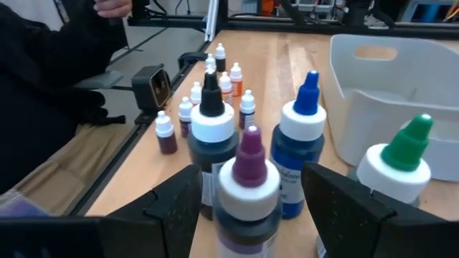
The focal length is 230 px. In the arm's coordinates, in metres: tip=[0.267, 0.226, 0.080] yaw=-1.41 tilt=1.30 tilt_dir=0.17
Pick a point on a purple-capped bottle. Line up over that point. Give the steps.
Purple-capped bottle: pixel (248, 188)
Spot straight below the gripper: (253, 169)
Offset right in the picture: about -0.003 m
Offset up in the picture: about -0.010 m
Picture right, in the arm's axes = (cos(yaw), sin(yaw)) = (cos(-1.41), sin(-1.41)) = (0.160, -0.987)
Picture up, in the arm's axes = (-sin(yaw), cos(yaw)) = (0.987, 0.160)
Move = offset right * picture right + offset up * picture up = -0.003 * (0.160, -0.987) + (-0.010) * (0.987, 0.160) = (-0.010, 0.001) m
New position = tip + move = (0.267, 0.226) + (-0.010, 0.001) = (0.257, 0.227) m
Distance to move = sqrt((-0.010)^2 + 0.001^2) = 0.010 m
Lined up before moving (within 0.02 m)? 0.010 < 0.02, so yes
